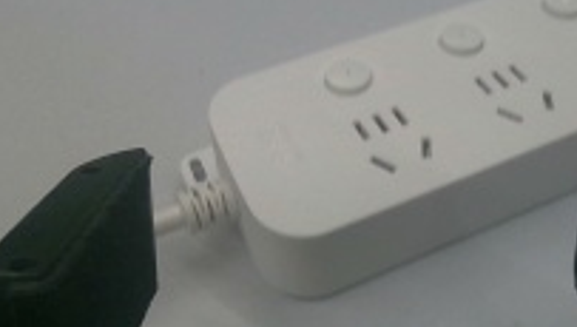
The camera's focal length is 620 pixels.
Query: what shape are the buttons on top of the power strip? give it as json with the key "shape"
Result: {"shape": "round"}
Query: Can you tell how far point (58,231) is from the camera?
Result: It's roughly 0.075 m from the lens.
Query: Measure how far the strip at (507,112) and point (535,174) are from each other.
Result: That's roughly 0.020 m.
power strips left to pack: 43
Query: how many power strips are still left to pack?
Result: there are 43 power strips left to pack.
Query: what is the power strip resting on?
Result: a plain, light grey surface
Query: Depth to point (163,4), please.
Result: 0.283 m or so.
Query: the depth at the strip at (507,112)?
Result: I'd estimate 0.178 m.
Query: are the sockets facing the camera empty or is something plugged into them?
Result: empty
